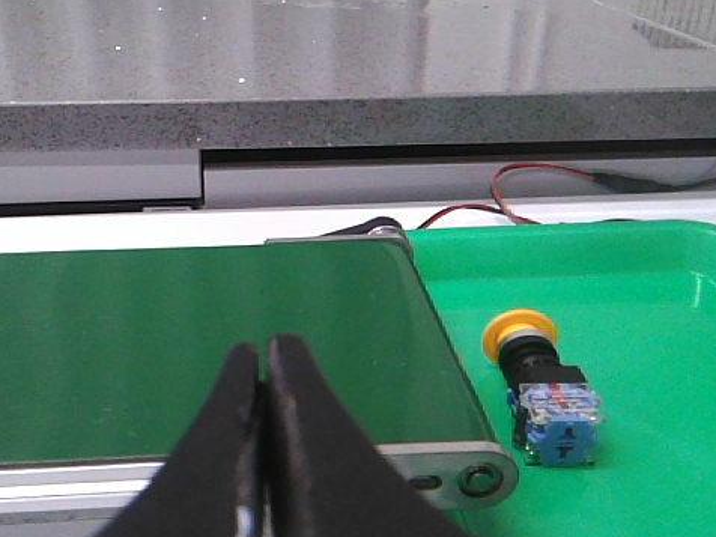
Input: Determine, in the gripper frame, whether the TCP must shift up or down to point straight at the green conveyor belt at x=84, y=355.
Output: down
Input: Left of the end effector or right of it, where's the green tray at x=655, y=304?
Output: right
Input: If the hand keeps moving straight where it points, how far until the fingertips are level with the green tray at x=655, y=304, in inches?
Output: 12 inches
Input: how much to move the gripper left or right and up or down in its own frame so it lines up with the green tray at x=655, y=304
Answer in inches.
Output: 9 inches right / 6 inches down
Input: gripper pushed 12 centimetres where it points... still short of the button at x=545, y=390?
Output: yes
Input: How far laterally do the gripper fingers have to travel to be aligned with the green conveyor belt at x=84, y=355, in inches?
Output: 3 inches left
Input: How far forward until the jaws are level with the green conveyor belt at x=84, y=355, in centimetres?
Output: 17 centimetres
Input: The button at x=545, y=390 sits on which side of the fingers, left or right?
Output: right
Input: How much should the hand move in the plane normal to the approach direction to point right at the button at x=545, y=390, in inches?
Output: 5 inches right / 5 inches down
